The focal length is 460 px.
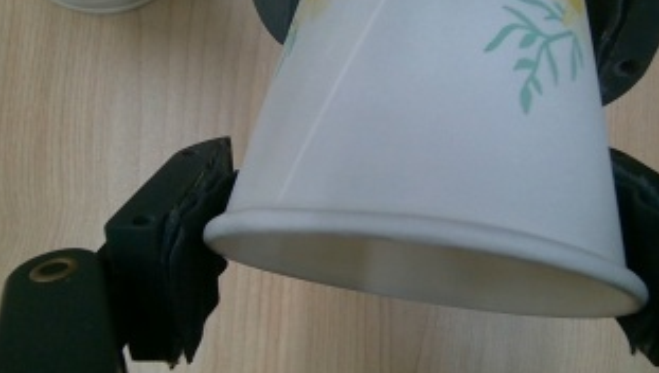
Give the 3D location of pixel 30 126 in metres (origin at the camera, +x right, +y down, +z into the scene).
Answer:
(-0.121, -0.025, 0.187)

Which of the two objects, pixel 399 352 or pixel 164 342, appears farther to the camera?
pixel 399 352

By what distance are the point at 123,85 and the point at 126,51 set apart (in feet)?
0.047

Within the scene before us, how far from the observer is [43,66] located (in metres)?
0.187

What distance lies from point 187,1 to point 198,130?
5.5 centimetres

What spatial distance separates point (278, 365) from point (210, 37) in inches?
5.50

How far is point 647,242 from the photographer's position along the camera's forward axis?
6.8 centimetres

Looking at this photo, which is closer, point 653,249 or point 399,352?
point 653,249

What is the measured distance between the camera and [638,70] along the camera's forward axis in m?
0.081

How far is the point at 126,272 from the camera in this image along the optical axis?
6.5 cm

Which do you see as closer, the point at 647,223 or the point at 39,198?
the point at 647,223

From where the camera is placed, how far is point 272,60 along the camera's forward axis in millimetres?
194

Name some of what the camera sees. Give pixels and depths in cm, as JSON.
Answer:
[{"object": "cup", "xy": [429, 119], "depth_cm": 5.2}]

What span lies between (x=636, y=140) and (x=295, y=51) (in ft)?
0.665

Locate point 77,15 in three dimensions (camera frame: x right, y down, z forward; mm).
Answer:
(-104, -71, 188)

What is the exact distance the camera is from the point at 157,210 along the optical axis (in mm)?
65

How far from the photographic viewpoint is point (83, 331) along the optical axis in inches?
2.16

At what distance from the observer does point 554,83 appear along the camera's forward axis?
0.055m
